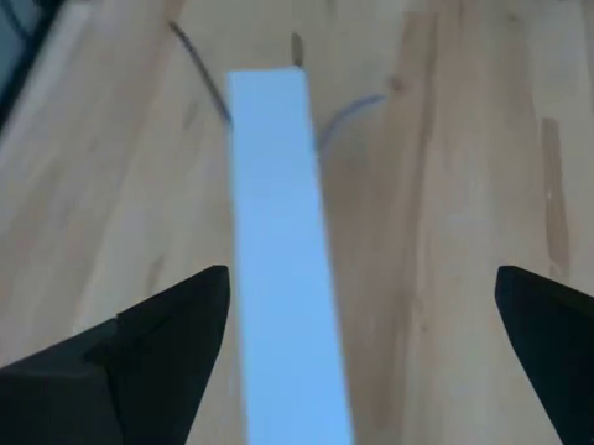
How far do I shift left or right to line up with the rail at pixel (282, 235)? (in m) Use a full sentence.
The left/right gap between the gripper fingers and the rail at pixel (282, 235) measures 0.037 m to the left.
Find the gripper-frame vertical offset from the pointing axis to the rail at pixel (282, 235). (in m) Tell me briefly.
Go 0.029 m down.
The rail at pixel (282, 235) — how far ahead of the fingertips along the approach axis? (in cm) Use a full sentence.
Moving straight along its axis, the tool tip reaches the level of the rail at pixel (282, 235) after 11.0 cm.
